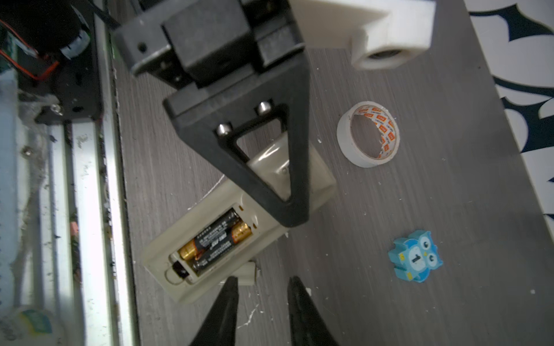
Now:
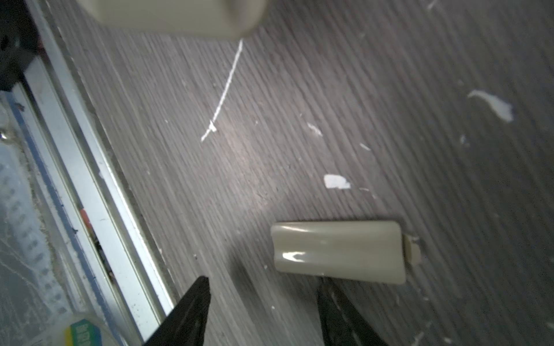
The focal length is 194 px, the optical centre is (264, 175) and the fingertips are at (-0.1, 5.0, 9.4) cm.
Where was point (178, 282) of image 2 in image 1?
[139, 283]
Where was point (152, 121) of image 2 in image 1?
[163, 191]
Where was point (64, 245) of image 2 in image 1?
[39, 246]
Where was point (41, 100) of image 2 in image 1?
[80, 145]
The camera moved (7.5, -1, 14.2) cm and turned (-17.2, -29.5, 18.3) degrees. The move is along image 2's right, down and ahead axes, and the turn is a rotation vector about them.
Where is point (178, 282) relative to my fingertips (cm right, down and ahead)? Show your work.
Same point in image 1: (139, 283)
Lens distortion: small
Corrected for the turn = (139, 283) rotated by (17.2, 29.5, -18.3) degrees = (280, 219)
Disparity in x = 280 - 178 = 102 px
Pixels from centre = 280 - 264 = 16 px
Depth = (focal length · move right - pixels from centre · move ahead) / disparity = (194 · 7.5 - 16 · 14.2) / 102 = (1455 - 227.2) / 102 = 1227.8 / 102 = 12.0 cm
Right of the camera ≈ -5.3 cm
Down from the camera ≈ 6.1 cm
From the fingertips = (right, down, depth) - fingertips = (-5.3, 6.1, 12.0) - (-0.1, 5.0, 9.4) = (-5.2, 1.1, 2.6) cm
If I closed now, would that point be between the fingertips? no
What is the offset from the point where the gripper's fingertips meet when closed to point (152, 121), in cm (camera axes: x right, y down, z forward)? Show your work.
Same point in image 1: (163, 191)
Lens distortion: small
Corrected for the turn = (163, 191) rotated by (17.2, 29.5, -18.3) degrees = (270, 146)
Disparity in x = 270 - 152 = 118 px
Pixels from centre = 270 - 264 = 6 px
Depth = (focal length · move right - pixels from centre · move ahead) / disparity = (194 · 7.5 - 6 · 14.2) / 118 = (1455 - 85.2) / 118 = 1369.8 / 118 = 11.6 cm
Right of the camera ≈ -6.7 cm
Down from the camera ≈ -3.0 cm
From the fingertips = (right, down, depth) - fingertips = (-6.7, -3.0, 11.6) - (-0.1, 5.0, 9.4) = (-6.6, -8.0, 2.2) cm
If I closed now, would that point be between the fingertips? no
